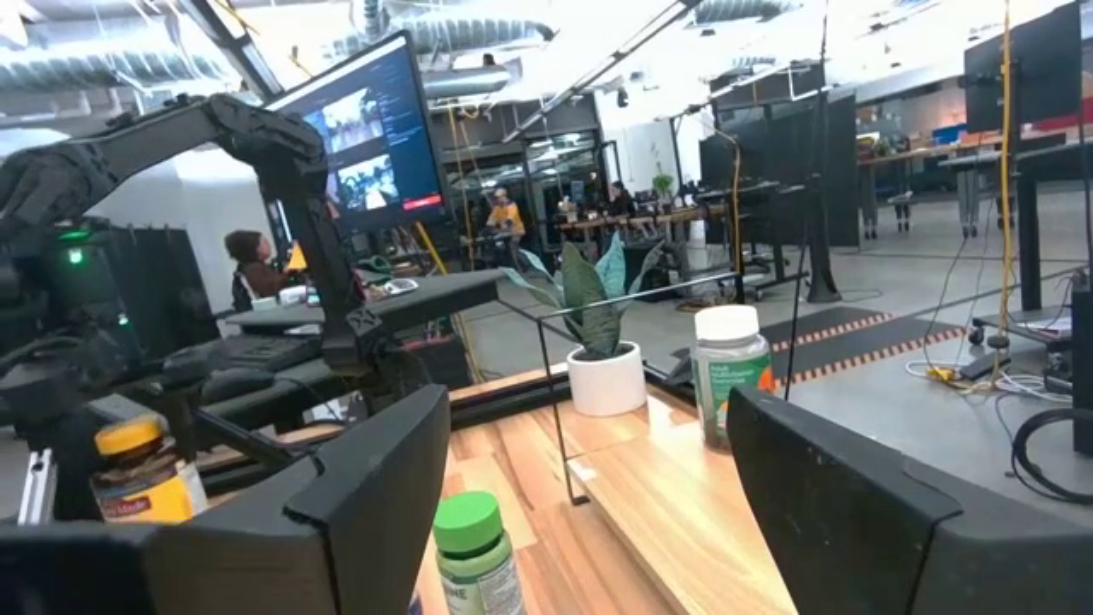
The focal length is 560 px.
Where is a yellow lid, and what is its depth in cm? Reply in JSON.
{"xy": [130, 434], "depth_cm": 45.1}
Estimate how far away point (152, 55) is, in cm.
364.1
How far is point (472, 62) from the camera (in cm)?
492.9
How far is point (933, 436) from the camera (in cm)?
204.9
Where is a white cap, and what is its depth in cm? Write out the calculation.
Pixel: (726, 323)
Edge pixels: (695, 323), (757, 323)
Apparent size = 757 - 695 = 62 px
True size ~ 4.8 cm
Distance = focal length * true size / apparent size = 560 * 4.8 / 62 = 43.4 cm
